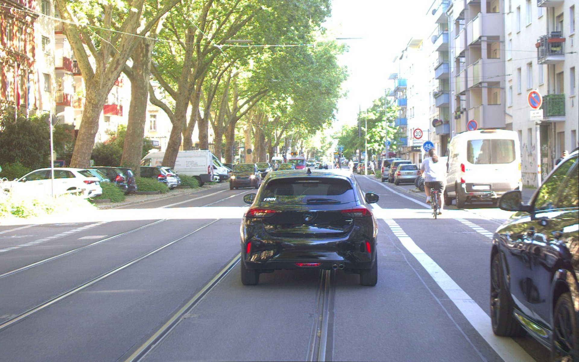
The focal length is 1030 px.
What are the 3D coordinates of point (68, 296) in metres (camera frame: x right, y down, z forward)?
(-2.59, 1.40, 12.22)

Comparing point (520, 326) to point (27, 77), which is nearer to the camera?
point (520, 326)

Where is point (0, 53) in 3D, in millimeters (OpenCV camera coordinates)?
(-17933, -7684, 64636)

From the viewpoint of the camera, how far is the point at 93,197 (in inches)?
1416

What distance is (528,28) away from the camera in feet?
189

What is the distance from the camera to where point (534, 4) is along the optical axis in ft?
182

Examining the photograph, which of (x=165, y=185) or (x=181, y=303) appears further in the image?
(x=165, y=185)

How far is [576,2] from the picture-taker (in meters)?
46.4

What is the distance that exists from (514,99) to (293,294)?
174 ft

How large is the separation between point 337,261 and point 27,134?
52.1 metres

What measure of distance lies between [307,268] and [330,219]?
0.64m

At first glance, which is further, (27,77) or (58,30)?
(58,30)

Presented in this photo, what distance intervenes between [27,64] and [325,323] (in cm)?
5485

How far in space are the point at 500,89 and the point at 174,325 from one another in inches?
2389

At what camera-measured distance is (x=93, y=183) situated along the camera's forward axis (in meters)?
38.9

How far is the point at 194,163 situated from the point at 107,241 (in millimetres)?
49442

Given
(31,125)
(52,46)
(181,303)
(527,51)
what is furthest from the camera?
(52,46)

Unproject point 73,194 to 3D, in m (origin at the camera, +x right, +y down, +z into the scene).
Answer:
(-8.10, 0.63, 39.00)

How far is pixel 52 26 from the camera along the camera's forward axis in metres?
76.9

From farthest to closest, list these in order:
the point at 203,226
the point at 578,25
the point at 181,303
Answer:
the point at 578,25, the point at 203,226, the point at 181,303

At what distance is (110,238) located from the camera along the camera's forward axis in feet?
70.0

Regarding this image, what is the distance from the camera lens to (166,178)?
55.2m

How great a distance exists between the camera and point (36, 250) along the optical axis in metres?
18.9
